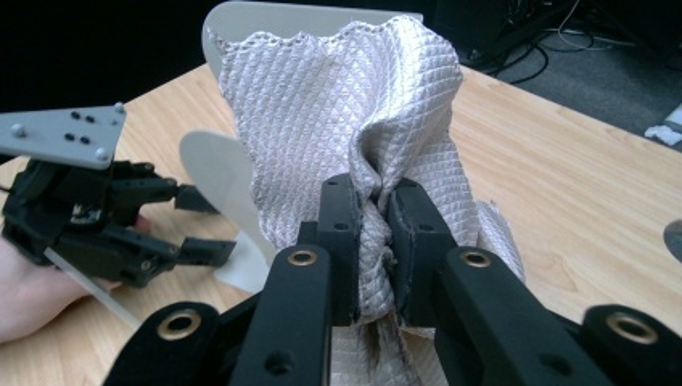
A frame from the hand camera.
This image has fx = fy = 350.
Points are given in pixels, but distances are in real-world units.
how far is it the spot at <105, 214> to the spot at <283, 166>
18.4 cm
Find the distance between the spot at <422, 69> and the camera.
9.4 cm
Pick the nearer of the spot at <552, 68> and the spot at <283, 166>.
the spot at <283, 166>
